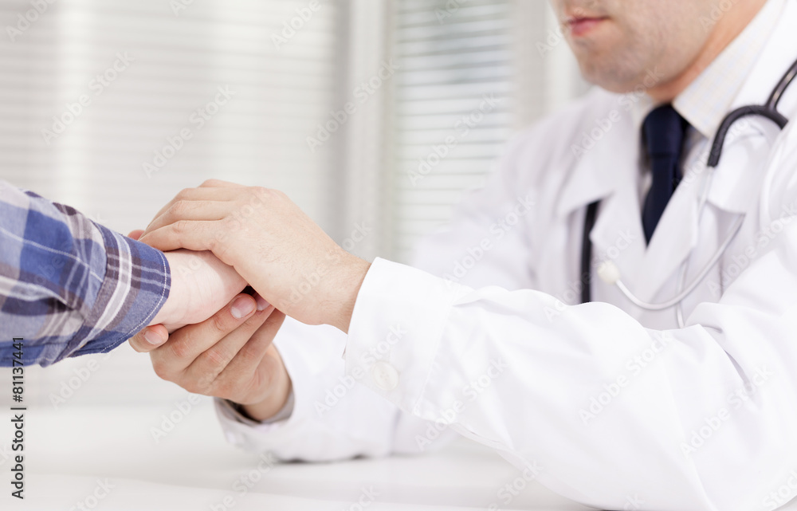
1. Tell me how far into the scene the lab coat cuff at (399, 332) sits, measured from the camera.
Approx. 879 mm
